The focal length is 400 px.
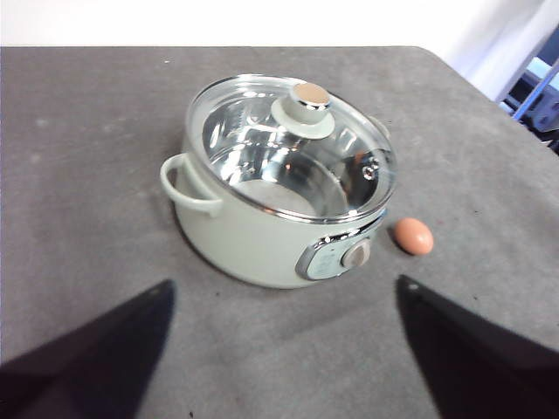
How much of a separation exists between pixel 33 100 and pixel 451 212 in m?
0.653

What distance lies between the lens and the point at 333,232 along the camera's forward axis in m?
0.378

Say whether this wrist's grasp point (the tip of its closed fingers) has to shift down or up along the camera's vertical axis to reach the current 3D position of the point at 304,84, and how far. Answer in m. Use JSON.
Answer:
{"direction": "up", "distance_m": 0.159}

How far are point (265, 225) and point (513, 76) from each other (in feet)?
5.058

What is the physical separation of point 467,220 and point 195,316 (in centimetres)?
46.0

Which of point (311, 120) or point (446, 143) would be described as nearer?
point (311, 120)

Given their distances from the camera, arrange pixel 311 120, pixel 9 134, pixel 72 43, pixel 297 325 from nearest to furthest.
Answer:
pixel 311 120
pixel 297 325
pixel 9 134
pixel 72 43

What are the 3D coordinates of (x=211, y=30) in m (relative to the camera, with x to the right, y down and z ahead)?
(-0.148, -0.358, 0.796)

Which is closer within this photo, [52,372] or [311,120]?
[52,372]

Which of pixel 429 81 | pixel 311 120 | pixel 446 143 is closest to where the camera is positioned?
pixel 311 120

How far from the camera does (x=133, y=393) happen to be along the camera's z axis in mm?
103

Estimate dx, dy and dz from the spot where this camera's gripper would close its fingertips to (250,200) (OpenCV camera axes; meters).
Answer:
(-0.033, -0.038, 0.233)

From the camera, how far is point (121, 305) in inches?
4.27

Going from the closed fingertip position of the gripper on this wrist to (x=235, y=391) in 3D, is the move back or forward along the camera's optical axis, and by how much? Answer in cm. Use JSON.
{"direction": "forward", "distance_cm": 25.2}

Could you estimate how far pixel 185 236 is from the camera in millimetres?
478

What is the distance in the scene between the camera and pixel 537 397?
0.233 ft

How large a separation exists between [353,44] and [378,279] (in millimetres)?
707

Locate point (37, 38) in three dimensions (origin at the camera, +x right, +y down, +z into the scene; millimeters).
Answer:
(-411, -284, 656)

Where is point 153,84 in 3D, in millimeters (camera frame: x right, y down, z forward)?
(-223, -212, 669)

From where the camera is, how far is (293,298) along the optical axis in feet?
1.508

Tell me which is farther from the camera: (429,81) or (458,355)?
(429,81)

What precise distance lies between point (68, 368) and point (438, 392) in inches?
3.55

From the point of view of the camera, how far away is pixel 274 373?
0.396 meters

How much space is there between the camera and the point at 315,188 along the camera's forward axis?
53.9 cm

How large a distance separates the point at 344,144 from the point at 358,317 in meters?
0.215

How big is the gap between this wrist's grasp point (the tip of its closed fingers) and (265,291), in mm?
341

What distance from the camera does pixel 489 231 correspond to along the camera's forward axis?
2.096ft
